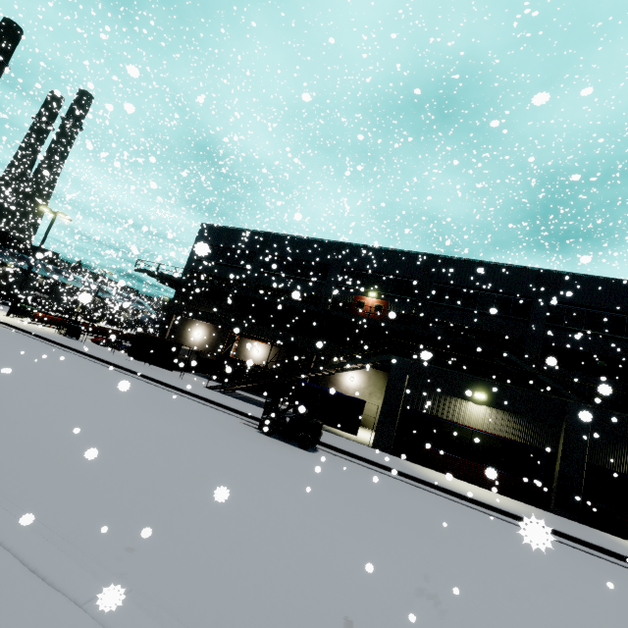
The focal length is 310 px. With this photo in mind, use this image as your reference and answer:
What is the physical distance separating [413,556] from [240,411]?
10650 mm

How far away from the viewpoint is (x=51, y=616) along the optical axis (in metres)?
2.92

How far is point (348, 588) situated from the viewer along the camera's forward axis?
5.03 meters

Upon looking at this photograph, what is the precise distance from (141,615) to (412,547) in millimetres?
6014

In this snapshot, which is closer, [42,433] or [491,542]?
[42,433]

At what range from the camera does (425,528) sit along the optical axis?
331 inches

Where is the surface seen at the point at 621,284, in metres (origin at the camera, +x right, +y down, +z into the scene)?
(21.52, -2.09, 21.97)

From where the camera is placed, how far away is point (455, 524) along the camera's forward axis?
30.8 feet

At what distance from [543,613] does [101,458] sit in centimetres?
943

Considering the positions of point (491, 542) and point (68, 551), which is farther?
point (491, 542)

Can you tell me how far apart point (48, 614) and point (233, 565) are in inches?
95.9

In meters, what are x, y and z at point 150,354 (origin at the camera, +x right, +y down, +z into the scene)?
(-11.29, 2.81, 21.70)

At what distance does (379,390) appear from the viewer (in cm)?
2489

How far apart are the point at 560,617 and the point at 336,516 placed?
15.0 ft

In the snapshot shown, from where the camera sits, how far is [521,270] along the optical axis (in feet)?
79.0

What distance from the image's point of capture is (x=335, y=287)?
28.1 m

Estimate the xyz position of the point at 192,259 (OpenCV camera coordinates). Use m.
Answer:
(-13.00, -5.84, 33.69)

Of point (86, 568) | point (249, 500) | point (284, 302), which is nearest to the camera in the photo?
point (86, 568)

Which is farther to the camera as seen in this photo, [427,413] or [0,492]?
[427,413]

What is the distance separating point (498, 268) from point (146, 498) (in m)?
26.7

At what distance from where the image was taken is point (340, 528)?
698 cm

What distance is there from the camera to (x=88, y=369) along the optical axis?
16203 millimetres

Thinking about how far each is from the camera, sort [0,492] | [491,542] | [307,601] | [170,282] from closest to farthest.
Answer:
1. [307,601]
2. [0,492]
3. [491,542]
4. [170,282]
